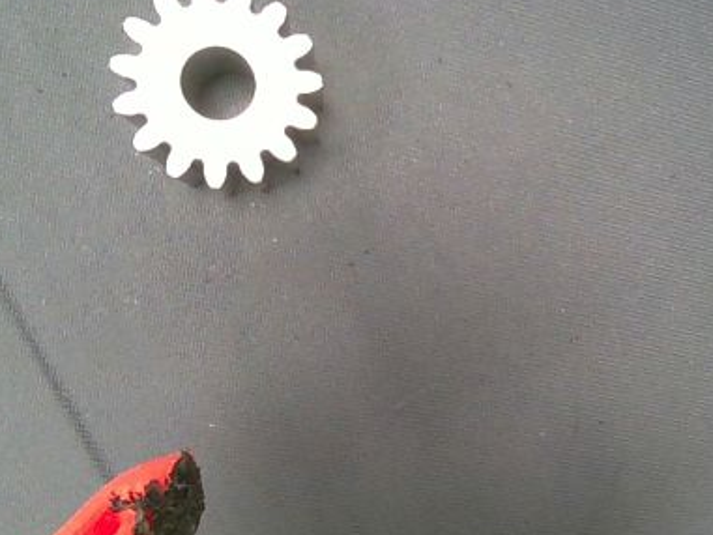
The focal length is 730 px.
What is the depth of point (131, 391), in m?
0.171
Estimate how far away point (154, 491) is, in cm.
8.8
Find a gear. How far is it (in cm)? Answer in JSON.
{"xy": [206, 27], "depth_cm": 14.5}
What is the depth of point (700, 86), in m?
0.190
